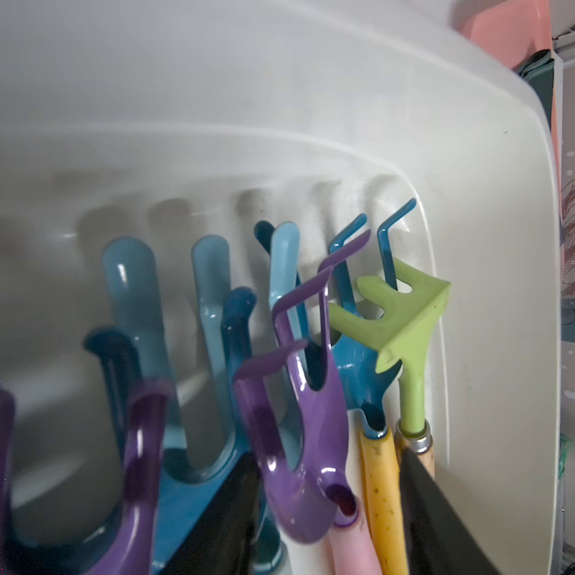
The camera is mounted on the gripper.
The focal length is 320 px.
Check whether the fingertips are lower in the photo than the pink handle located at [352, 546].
no
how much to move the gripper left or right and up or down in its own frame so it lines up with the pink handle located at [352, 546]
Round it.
right: 1 cm; down: 7 cm
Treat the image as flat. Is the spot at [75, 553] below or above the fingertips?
below
